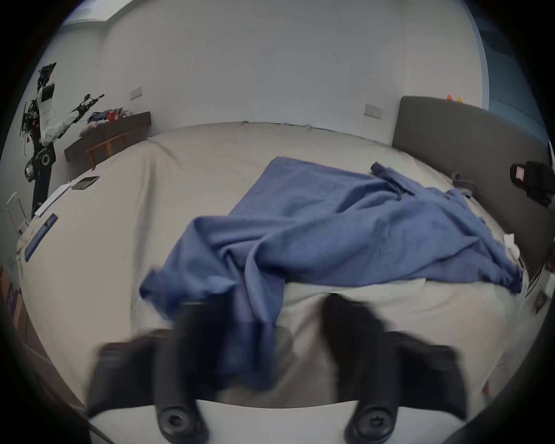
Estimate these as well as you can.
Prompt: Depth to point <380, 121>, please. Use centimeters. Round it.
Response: approximately 106 centimetres

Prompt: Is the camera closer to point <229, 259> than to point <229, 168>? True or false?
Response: true

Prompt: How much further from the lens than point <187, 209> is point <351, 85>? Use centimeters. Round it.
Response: approximately 72 centimetres

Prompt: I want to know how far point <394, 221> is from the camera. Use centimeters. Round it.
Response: approximately 18 centimetres

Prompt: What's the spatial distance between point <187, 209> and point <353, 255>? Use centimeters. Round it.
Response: approximately 20 centimetres

